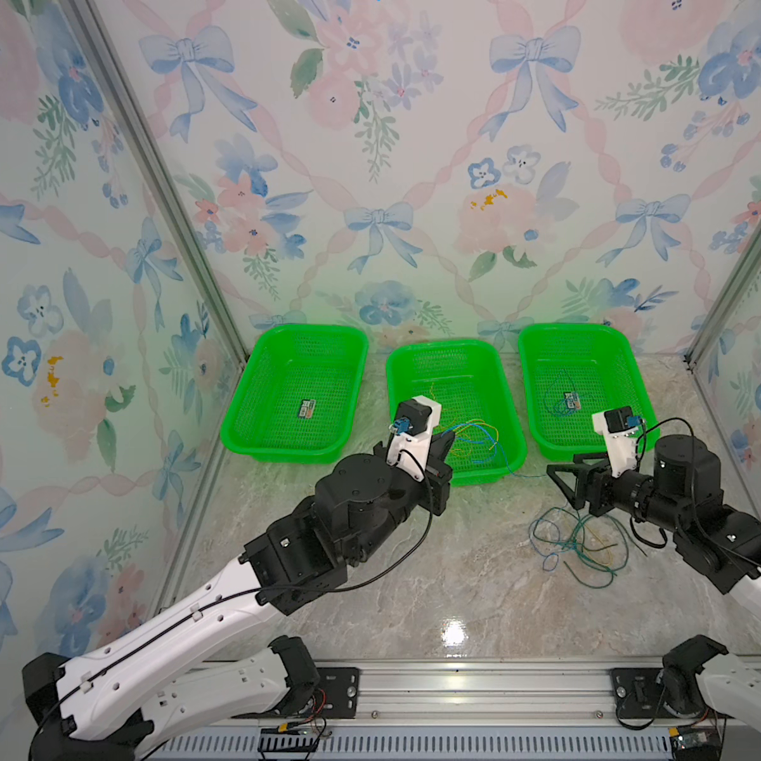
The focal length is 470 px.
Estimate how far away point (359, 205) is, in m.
0.960
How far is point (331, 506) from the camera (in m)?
0.432
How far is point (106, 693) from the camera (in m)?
0.403
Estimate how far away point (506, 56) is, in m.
0.767
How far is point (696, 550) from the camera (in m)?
0.531
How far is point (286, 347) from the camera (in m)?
1.172
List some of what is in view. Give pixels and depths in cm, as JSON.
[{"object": "blue cable", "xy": [555, 394], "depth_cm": 115.5}]
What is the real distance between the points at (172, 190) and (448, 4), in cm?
59.2
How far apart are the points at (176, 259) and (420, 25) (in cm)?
64.6
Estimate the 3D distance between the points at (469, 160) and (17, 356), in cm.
76.7
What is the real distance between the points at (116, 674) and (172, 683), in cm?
5.0
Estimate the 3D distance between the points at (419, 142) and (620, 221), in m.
0.440
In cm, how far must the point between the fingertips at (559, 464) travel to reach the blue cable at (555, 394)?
44.4
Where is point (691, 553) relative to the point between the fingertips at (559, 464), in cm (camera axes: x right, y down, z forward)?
10.1, 7.7, -19.9
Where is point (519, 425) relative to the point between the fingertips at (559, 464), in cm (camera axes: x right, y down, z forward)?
-2.0, -4.9, 24.4
